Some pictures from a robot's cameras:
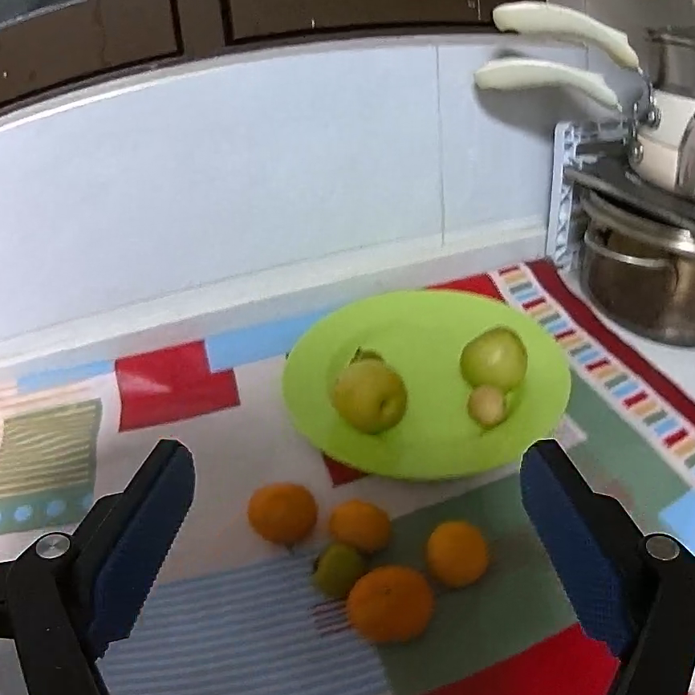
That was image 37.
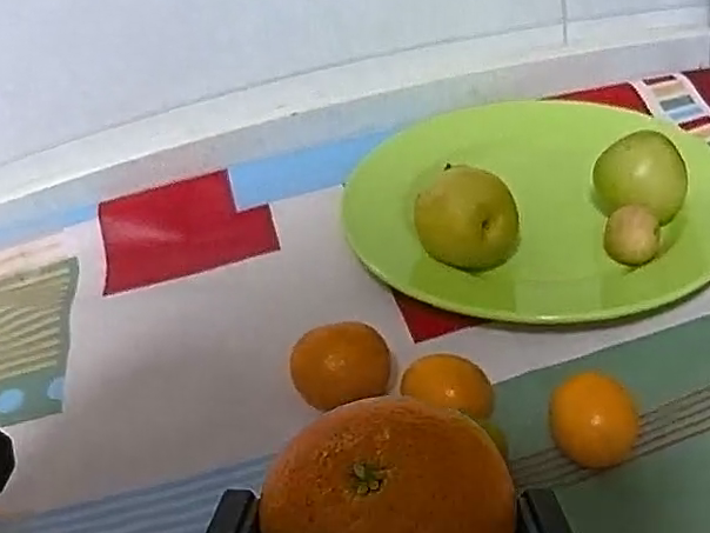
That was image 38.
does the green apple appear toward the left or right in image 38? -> right
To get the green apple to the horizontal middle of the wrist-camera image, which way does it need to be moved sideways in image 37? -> left
